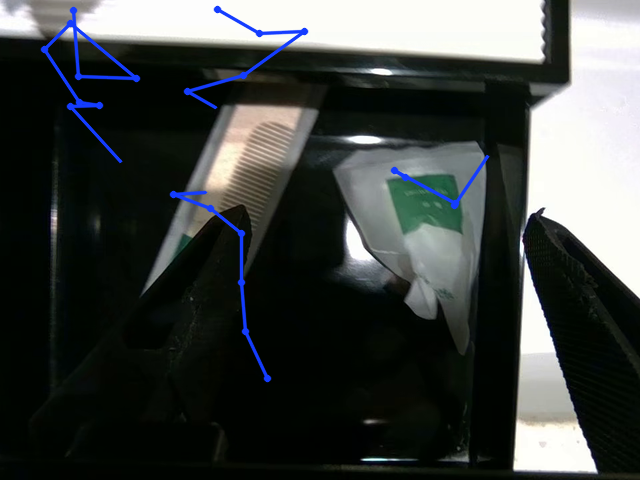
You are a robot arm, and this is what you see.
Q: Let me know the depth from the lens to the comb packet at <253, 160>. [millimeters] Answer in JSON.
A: {"estimate_mm": 195}
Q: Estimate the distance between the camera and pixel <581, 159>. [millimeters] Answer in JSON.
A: {"estimate_mm": 356}
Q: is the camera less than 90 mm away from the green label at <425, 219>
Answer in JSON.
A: {"estimate": false}
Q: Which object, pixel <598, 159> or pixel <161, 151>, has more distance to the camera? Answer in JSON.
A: {"estimate": "pixel <598, 159>"}
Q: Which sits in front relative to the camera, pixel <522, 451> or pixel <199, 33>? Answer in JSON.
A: {"estimate": "pixel <199, 33>"}
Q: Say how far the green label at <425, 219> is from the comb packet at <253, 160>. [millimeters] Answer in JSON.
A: {"estimate_mm": 81}
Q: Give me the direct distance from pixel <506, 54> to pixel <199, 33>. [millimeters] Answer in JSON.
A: {"estimate_mm": 106}
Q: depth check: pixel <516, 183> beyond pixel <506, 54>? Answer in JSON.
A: {"estimate": true}
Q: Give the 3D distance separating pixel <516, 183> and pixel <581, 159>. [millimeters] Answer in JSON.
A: {"estimate_mm": 237}
